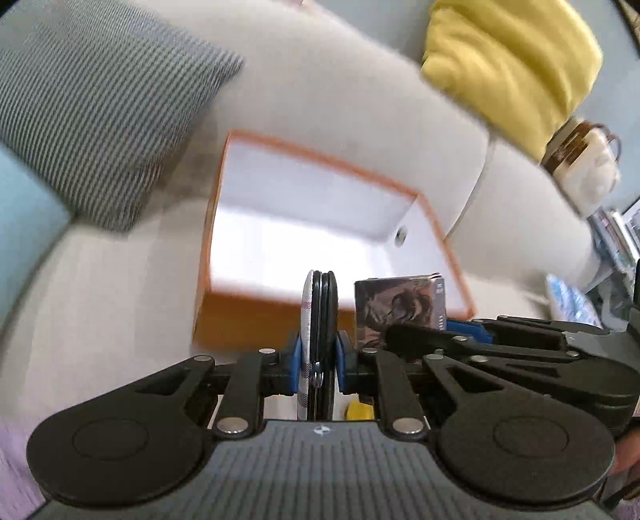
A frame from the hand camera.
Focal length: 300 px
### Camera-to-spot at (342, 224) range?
455 millimeters

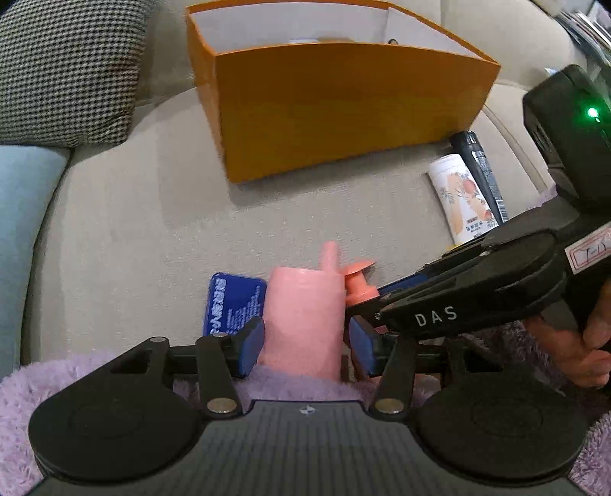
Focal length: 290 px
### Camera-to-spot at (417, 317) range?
115 millimeters

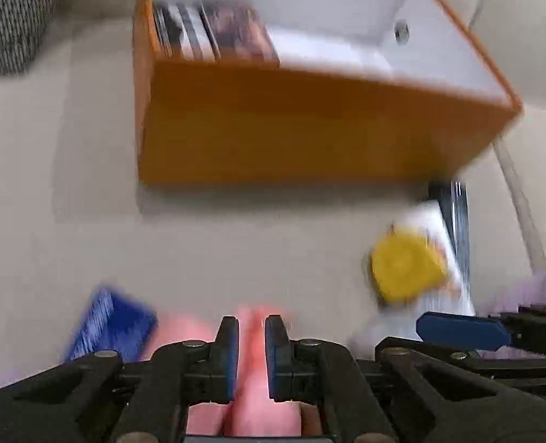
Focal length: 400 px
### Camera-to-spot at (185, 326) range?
206 millimeters

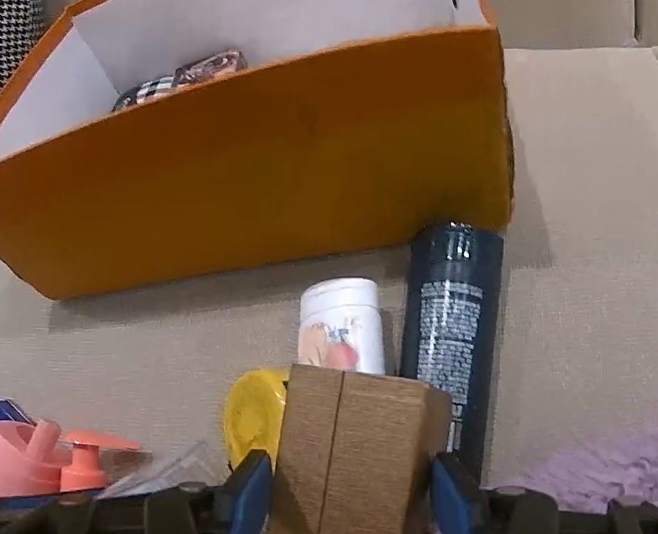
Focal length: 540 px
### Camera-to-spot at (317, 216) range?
267 millimeters

